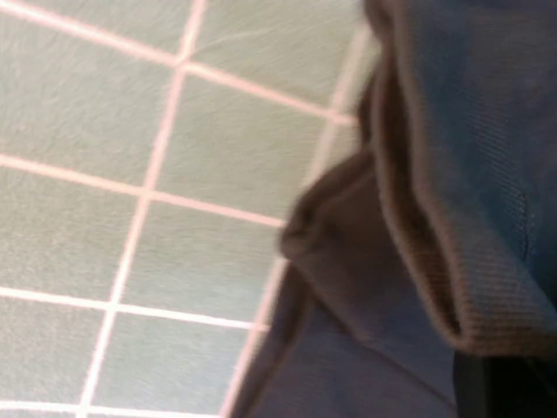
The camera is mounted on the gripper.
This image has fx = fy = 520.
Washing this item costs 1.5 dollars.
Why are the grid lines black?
The grid lines are not black; they are pale pinkish-white.
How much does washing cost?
1.5 dollars
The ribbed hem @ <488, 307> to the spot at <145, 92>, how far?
11.0 cm
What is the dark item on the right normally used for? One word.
wearing
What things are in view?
dark garment, green gridded surface
